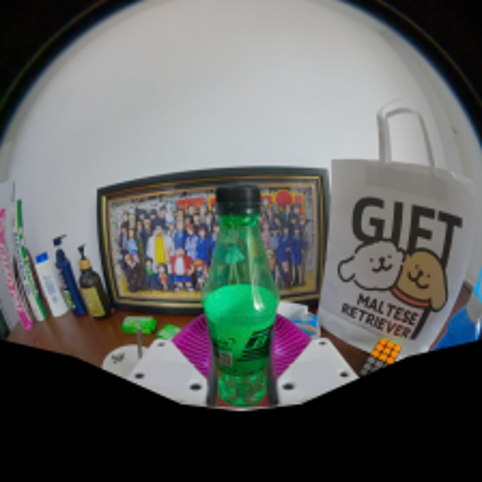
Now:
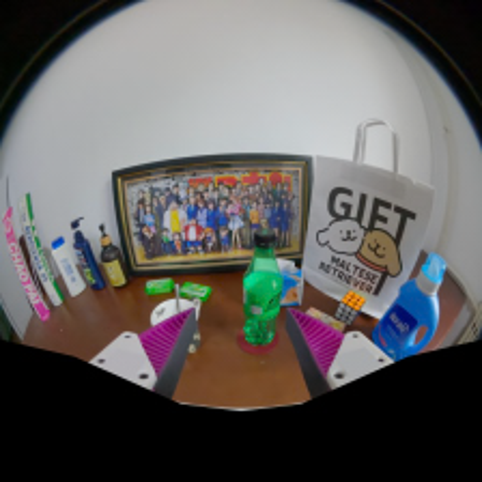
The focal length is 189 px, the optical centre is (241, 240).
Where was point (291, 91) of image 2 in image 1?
[296, 97]
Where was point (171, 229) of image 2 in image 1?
[155, 259]
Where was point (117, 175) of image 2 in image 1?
[102, 193]
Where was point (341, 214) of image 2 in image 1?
[370, 235]
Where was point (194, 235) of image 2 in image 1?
[182, 268]
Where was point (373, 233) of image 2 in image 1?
[414, 256]
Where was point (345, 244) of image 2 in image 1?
[377, 276]
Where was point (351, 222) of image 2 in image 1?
[385, 245]
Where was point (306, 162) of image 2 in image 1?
[320, 177]
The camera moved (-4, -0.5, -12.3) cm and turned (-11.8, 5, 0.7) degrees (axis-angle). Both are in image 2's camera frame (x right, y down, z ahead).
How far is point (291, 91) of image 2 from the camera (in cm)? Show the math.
Same point in image 1: (296, 97)
Lens distortion: too large to triangulate
Depth: about 45.0 cm
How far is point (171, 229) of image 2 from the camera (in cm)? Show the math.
Same point in image 1: (155, 259)
Lens distortion: too large to triangulate
Depth: about 54.1 cm
